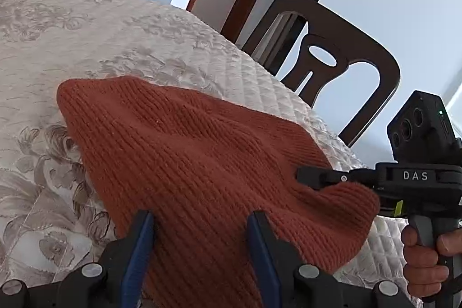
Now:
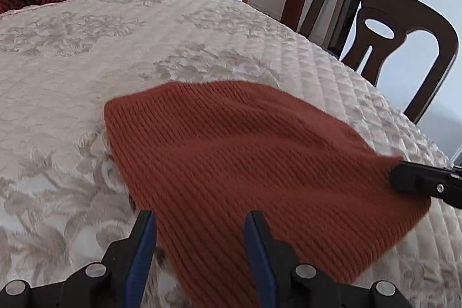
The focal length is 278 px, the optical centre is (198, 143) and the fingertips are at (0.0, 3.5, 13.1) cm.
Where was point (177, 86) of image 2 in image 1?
[135, 80]
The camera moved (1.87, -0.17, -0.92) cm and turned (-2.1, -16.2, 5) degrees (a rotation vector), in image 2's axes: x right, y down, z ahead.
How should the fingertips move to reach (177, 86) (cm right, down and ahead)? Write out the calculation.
In image 1: (135, 80)
Lens distortion: too large to triangulate
Depth ≈ 22.3 cm
Right of the camera = (x - centre x) · depth / focal length = (177 - 198) · 22.3 / 278 = -1.7 cm
Down from the camera = (y - centre y) · depth / focal length = (86 - 143) · 22.3 / 278 = -4.6 cm
Offset = (right, down, depth) - fingertips = (-1.7, -4.6, 22.3) - (0.0, 3.5, 13.1) = (-1.7, -8.1, 9.2) cm
Is that point where the fingertips would close? no
